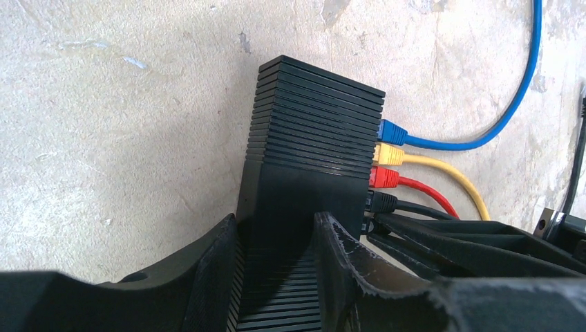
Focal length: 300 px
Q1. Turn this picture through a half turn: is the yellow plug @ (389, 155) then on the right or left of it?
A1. Left

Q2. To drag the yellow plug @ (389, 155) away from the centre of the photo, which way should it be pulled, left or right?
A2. Right

